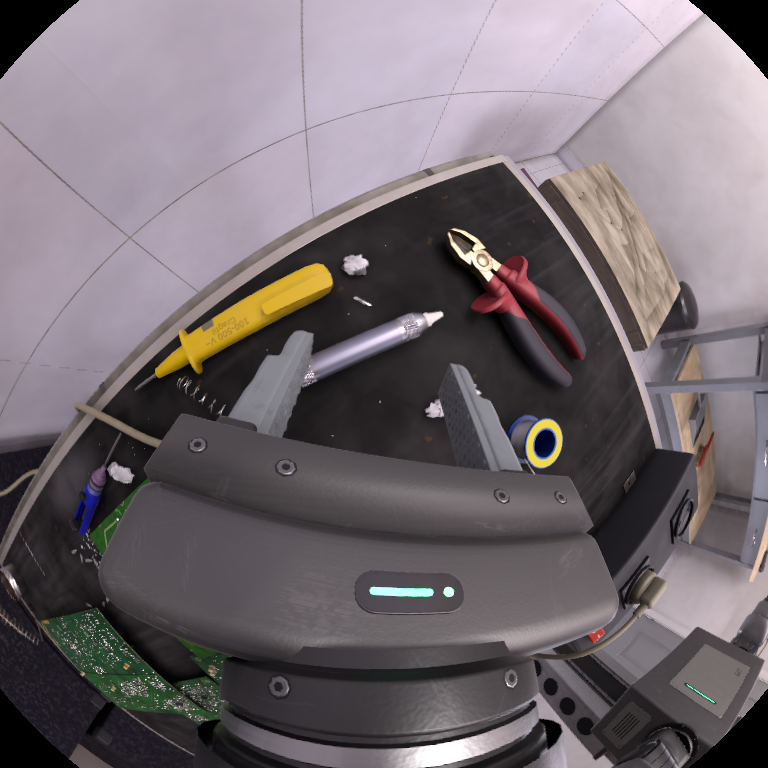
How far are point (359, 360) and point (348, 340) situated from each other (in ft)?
0.048

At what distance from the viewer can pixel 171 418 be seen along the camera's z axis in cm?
17.5

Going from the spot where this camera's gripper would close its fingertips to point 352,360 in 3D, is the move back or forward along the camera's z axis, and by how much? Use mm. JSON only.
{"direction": "forward", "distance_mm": 31}

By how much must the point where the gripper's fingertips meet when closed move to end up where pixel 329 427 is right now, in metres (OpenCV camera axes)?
(-0.034, 0.039, 0.041)

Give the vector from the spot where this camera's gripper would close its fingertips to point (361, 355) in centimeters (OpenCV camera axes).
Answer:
(-1.2, -0.8, 3.1)

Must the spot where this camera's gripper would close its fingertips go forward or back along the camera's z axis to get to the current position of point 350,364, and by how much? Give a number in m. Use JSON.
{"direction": "forward", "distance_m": 0.033}

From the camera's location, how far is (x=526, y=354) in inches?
8.10

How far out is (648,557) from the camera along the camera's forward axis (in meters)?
0.167

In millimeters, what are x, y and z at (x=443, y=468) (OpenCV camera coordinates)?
(14, 20, 69)

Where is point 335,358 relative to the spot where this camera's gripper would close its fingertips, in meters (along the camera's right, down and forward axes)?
(-0.027, -0.005, 0.027)

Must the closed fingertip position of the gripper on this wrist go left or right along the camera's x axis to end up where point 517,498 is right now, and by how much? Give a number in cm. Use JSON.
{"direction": "right", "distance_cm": 3.6}

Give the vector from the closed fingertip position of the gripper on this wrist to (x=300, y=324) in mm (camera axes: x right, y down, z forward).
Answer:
(-54, -30, 40)

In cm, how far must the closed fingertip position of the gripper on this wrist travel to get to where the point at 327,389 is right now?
5.6

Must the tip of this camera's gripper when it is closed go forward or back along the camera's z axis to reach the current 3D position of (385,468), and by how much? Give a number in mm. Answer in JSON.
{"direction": "back", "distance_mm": 88}

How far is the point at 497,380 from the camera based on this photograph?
0.699ft

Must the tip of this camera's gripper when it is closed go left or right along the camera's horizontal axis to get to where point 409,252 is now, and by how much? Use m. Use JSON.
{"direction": "right", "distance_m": 0.022}

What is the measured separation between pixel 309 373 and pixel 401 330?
64 millimetres

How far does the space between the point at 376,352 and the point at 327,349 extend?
0.031 m

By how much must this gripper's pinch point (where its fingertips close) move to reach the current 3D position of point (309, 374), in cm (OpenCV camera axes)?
(-4.3, 0.4, 2.5)

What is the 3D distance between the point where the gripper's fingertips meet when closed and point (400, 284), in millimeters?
82
